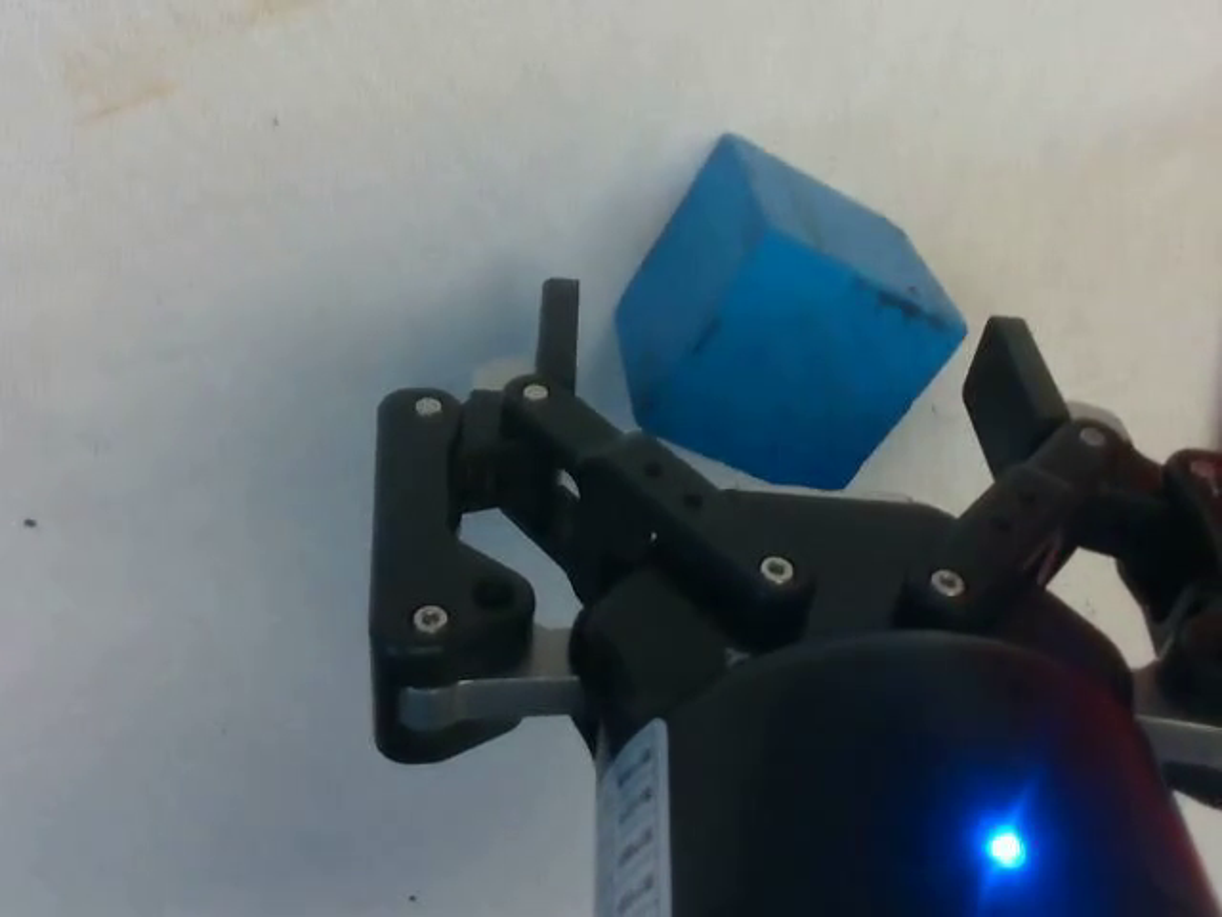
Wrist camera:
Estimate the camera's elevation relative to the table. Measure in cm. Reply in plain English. The lens's height over the table is 24.4 centimeters.
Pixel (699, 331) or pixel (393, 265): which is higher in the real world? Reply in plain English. Of pixel (699, 331) and pixel (393, 265), pixel (699, 331) is higher.
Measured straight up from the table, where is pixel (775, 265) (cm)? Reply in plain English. Relative to the table, the height of pixel (775, 265) is 5.7 centimeters.
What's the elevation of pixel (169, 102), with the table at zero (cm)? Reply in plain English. Pixel (169, 102) is 0.0 centimeters above the table.
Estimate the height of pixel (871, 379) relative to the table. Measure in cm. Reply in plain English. Measured up from the table, pixel (871, 379) is at 5.6 centimeters.
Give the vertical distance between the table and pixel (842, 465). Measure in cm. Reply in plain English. Pixel (842, 465) is 5.6 centimeters above the table.
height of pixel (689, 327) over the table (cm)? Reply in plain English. Relative to the table, the height of pixel (689, 327) is 5.0 centimeters.
